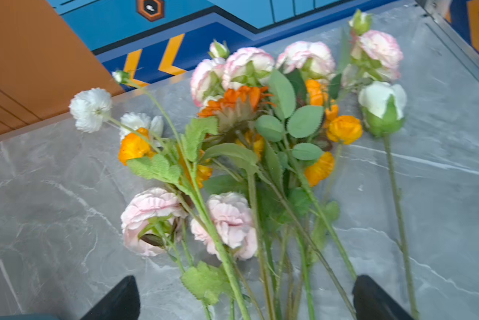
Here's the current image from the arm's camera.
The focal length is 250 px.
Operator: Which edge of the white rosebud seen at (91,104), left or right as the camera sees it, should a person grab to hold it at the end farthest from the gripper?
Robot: Left
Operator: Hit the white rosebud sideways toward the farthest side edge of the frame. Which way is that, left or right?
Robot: Right
